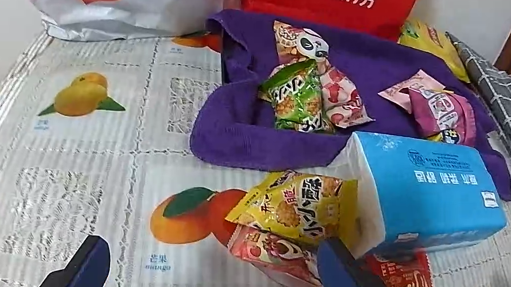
Query: Say which is more distant from the camera: the blue tissue pack at 427,195 or the green packet at 293,90.
[A] the green packet
[B] the blue tissue pack
Result: [A]
Query: is the yellow packet at 307,208 thinner than 0.8 in across
[A] No
[B] Yes
Result: [A]
Query: What is the Euclidean distance between the blue tissue pack at 427,195 and the yellow packet at 307,208?
[A] 7.4 in
[B] 3.6 in
Result: [B]
